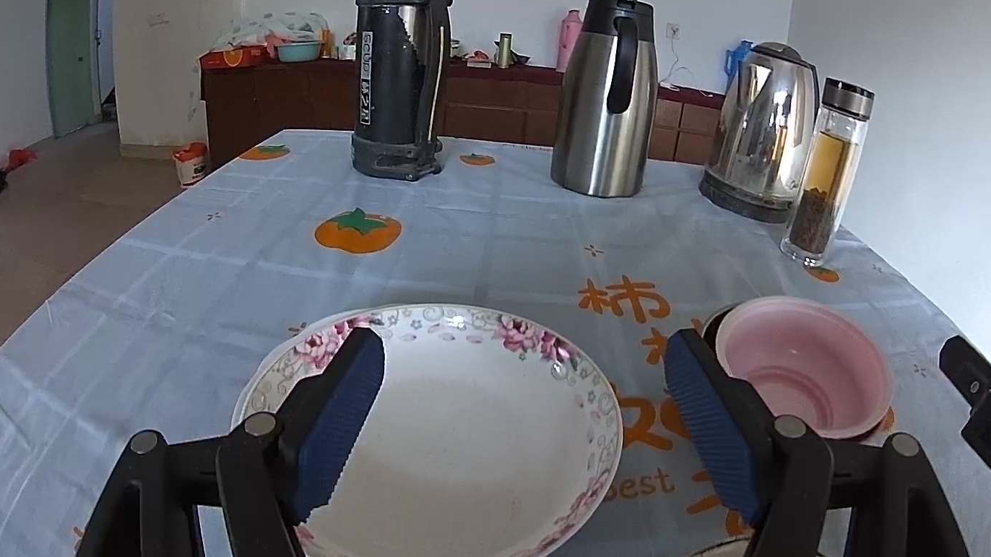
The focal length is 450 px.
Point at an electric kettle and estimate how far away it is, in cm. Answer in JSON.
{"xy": [611, 74], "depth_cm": 51.4}
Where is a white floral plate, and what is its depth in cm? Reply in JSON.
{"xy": [487, 449], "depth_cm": 20.5}
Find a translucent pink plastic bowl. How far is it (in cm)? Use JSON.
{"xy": [807, 361], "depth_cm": 23.9}
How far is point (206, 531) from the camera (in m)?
0.129
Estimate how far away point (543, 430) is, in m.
0.208
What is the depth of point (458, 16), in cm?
236.7
